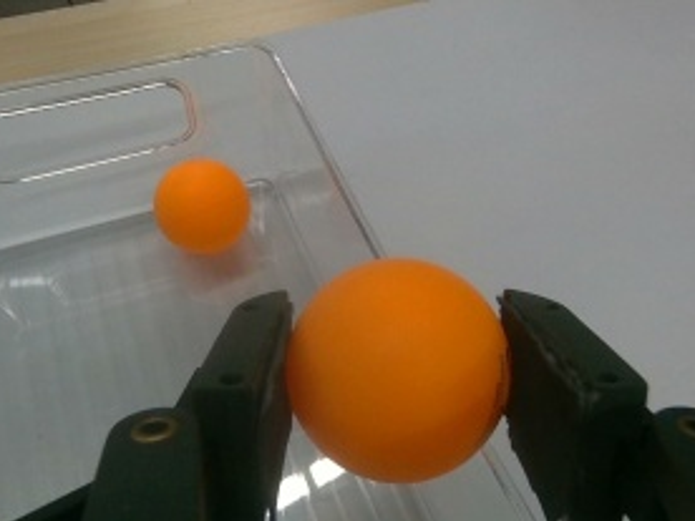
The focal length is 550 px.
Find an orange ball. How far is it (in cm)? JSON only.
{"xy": [200, 197], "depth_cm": 21.7}
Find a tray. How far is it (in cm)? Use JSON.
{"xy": [18, 320], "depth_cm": 22.7}
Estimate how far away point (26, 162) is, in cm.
26.9
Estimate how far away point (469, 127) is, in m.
0.308
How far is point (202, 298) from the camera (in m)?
0.239
